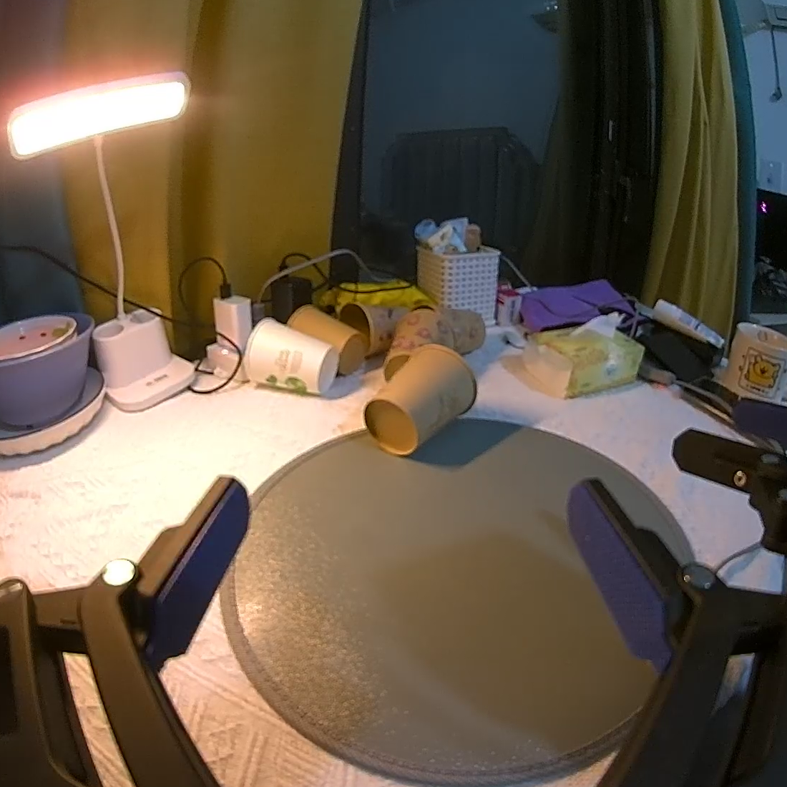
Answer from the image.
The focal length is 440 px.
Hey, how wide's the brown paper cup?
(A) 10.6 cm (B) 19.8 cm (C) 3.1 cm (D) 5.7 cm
(D)
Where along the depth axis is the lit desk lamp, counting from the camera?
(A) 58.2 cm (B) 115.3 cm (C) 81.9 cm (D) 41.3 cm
(D)
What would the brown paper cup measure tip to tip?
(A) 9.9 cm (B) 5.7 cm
(A)
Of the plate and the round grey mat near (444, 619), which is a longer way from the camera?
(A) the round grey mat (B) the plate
(B)
